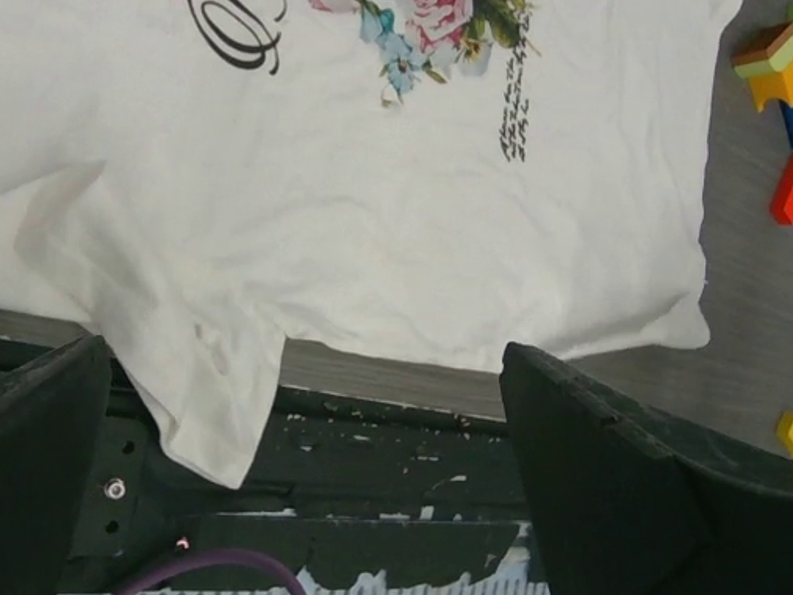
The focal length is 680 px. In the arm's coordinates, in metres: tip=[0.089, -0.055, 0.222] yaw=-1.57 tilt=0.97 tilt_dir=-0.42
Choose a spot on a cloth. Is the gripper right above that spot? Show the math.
Cloth: at (215, 121)
Spot straight below the gripper: (89, 297)
Offset right in the image: about 0.070 m
Offset up in the image: about 0.093 m
Image right, in the arm's axes = (cos(yaw), sin(yaw)) = (cos(-1.57), sin(-1.57)) = (0.001, -1.000)
Image up, in the arm's axes = (-sin(yaw), cos(yaw)) = (1.000, 0.001)
Move = offset right * image right + offset up * image up = 0.070 * (0.001, -1.000) + 0.093 * (1.000, 0.001) = (0.093, -0.070) m
Target = tip + move = (0.089, -0.055) + (0.093, -0.070) = (0.182, -0.125) m
Distance to move = sqrt(0.093^2 + (-0.070)^2) = 0.116 m
Lined up (within 0.02 m)? 0.116 >= 0.02, so no
